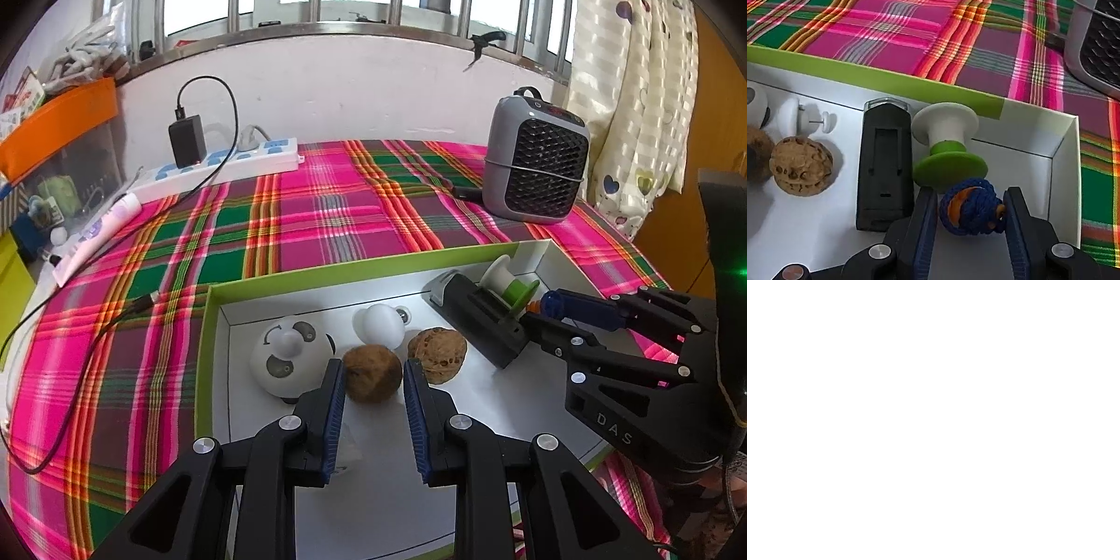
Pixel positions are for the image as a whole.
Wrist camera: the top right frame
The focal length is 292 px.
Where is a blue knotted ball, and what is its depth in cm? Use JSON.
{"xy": [971, 207], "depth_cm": 11.0}
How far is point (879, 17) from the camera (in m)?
0.252
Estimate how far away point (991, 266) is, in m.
0.118
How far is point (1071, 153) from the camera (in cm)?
12.8
